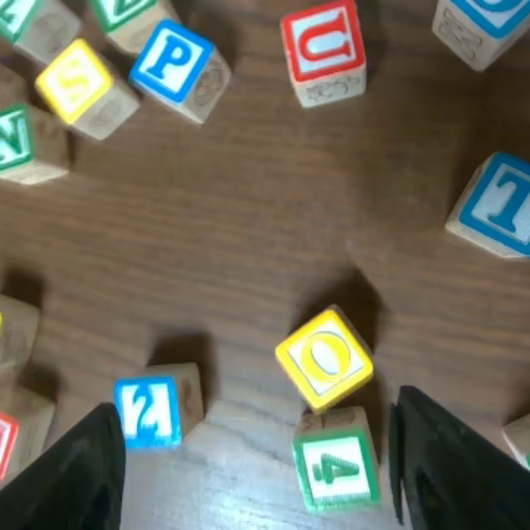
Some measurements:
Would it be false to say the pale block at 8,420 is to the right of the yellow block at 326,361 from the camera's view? Yes.
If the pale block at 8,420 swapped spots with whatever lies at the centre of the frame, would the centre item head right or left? Left.
